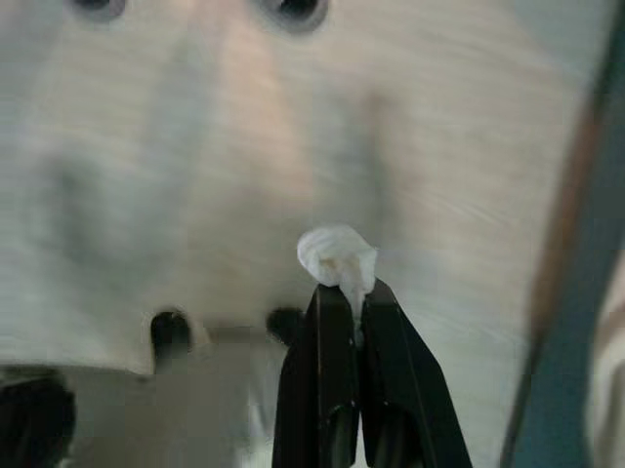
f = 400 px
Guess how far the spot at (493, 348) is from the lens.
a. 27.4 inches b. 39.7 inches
a
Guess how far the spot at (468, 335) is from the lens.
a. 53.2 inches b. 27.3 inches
b
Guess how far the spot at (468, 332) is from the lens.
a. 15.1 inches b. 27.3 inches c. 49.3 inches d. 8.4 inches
b
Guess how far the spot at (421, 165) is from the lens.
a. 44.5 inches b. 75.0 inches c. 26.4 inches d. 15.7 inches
c
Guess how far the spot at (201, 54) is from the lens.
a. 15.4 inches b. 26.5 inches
b
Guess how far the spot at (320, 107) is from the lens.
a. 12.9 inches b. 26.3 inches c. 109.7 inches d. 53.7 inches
b
